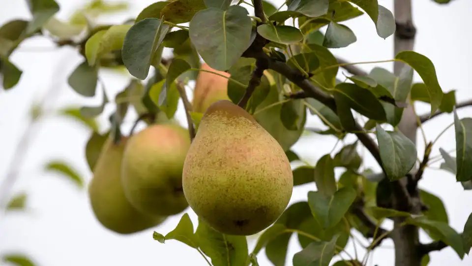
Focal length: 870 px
What's the grasp width for the large green pear at [236, 172], in inches? Digits only.

2.6

Seen from the camera, which is farther off, the pear stem at [187, 110] or the oval leaf at [221, 35]?

pear stem

Please work out how wide the oval leaf at [221, 35] is. Measure in inches. Digits only.

1.6

Where along the depth axis is the green leaf at [275, 120], counting from the camera, in inches? Digits only.

28.4

